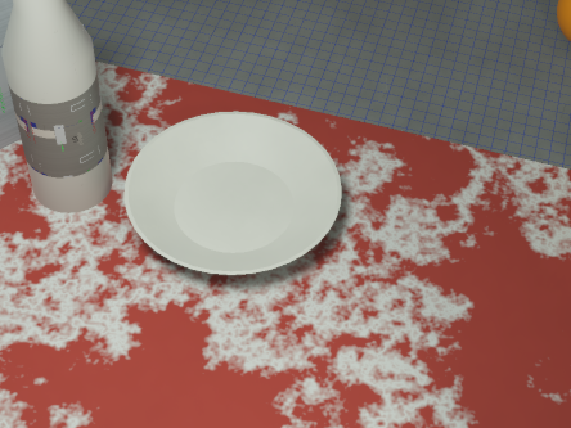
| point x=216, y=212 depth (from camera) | 81 centimeters. |
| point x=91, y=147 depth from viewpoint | 77 centimeters. |
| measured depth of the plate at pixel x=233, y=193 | 82 centimeters. |
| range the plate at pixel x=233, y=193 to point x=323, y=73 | 16 centimeters. |
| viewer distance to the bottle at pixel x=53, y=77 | 70 centimeters. |
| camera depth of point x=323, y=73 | 92 centimeters. |
